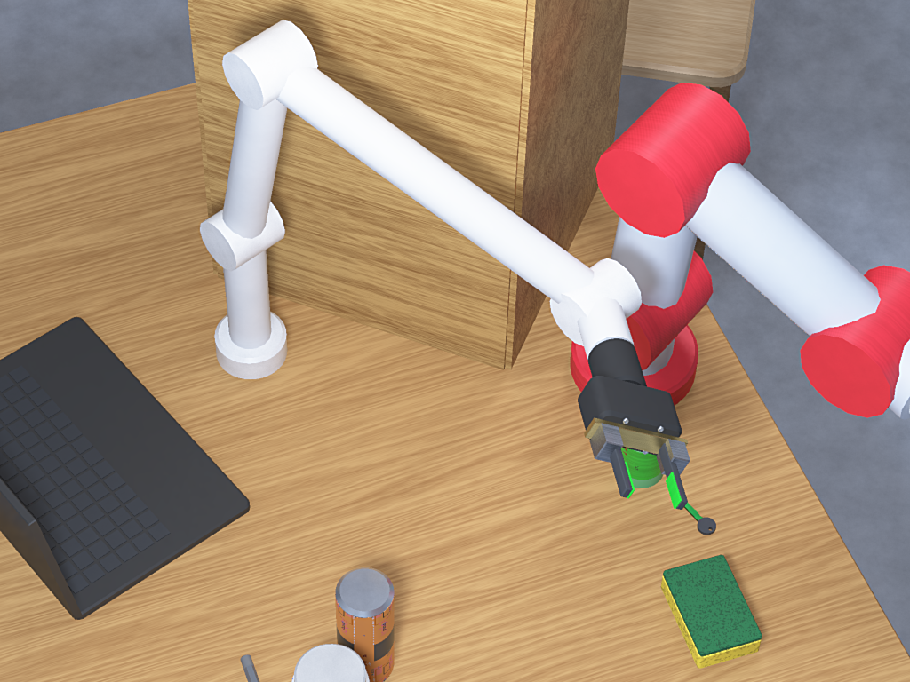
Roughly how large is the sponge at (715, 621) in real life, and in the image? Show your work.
Real size ≈ 10.2 cm
Edge pixels: (689, 563), (733, 658)
Size in pixels = √((733 − 689)² + (658 − 563)²) = 105 px
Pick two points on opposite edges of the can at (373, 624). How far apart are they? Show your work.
Real size ≈ 5.2 cm
Edge pixels: (336, 624), (394, 624)
Size in pixels = 394 − 336 = 58 px
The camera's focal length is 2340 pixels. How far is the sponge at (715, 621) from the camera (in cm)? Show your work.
Distance = focal length × real size ÷ size in pixels = 2340 × 10.2 ÷ 105 = 227.3 cm
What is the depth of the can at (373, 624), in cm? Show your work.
Distance = focal length × real size ÷ size in pixels = 2340 × 5.2 ÷ 58 = 209.8 cm
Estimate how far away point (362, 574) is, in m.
2.120
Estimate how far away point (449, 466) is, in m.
2.358
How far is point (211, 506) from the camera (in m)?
2.308
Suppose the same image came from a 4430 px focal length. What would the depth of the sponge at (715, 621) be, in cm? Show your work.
Distance = focal length × real size ÷ size in pixels = 4430 × 10.2 ÷ 105 = 430.3 cm
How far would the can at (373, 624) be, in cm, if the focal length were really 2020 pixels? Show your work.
Distance = focal length × real size ÷ size in pixels = 2020 × 5.2 ÷ 58 = 181.1 cm
